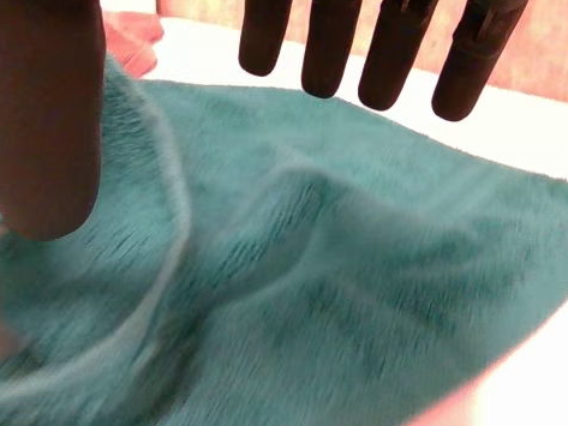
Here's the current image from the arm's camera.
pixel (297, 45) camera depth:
27.8 inches
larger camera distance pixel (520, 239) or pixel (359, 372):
Pixel (520, 239)
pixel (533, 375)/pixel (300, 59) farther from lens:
Pixel (300, 59)
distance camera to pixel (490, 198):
10.8 inches
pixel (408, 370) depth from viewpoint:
6.8 inches
